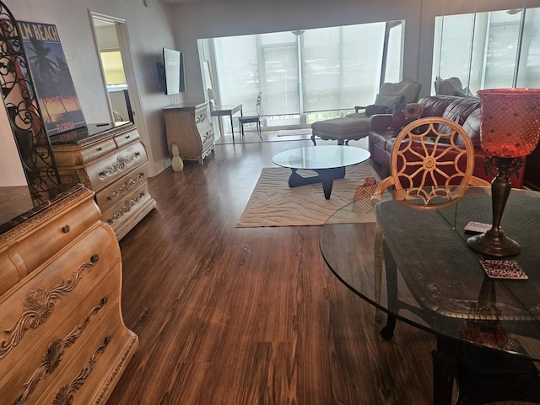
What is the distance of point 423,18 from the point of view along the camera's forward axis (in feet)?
20.4

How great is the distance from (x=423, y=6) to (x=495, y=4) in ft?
4.24

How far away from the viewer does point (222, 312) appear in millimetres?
2027

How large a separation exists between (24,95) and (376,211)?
2377 millimetres

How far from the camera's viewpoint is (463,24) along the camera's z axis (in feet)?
18.7

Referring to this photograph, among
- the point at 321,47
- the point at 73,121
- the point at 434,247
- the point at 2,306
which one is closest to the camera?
the point at 2,306

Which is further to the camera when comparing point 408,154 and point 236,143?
point 236,143

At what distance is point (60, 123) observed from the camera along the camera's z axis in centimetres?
311

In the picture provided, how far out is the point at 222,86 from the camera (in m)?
8.52

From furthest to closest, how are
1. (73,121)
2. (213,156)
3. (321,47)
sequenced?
(321,47) → (213,156) → (73,121)

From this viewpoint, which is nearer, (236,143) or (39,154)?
(39,154)

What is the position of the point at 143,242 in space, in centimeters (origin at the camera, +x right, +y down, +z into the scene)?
(-108, 34, 303)

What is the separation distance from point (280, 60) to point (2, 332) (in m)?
8.21

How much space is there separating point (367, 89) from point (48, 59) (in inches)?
267

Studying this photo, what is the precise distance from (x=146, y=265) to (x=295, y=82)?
678 centimetres

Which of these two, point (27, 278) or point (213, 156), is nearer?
point (27, 278)

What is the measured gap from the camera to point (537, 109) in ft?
3.50

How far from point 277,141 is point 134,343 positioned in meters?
5.84

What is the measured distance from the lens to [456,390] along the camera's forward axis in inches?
56.1

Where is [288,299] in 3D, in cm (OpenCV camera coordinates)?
(11, 57, 209)

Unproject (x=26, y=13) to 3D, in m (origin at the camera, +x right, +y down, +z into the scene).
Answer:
(-1.97, -1.53, 2.88)

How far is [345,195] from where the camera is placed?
3725 mm

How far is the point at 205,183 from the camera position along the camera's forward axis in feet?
15.1
